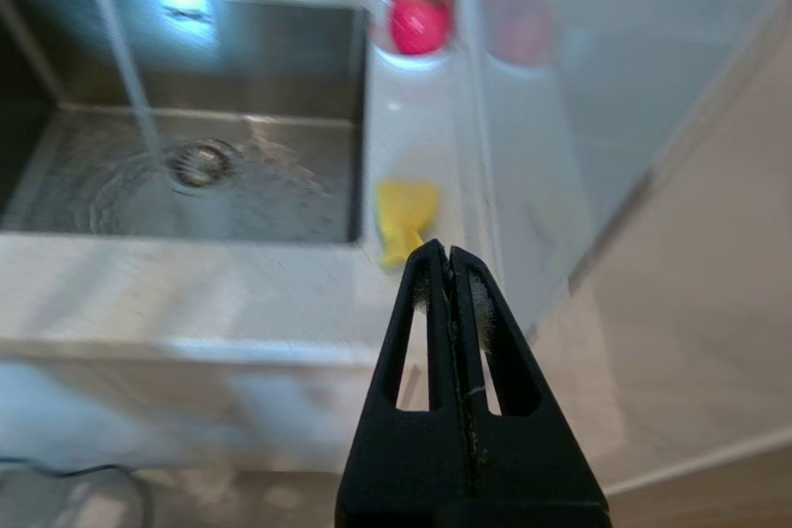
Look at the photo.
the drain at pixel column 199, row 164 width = 10 centimetres
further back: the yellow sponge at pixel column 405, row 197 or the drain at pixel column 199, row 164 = the drain
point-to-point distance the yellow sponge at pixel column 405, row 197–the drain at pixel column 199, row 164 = 44 centimetres
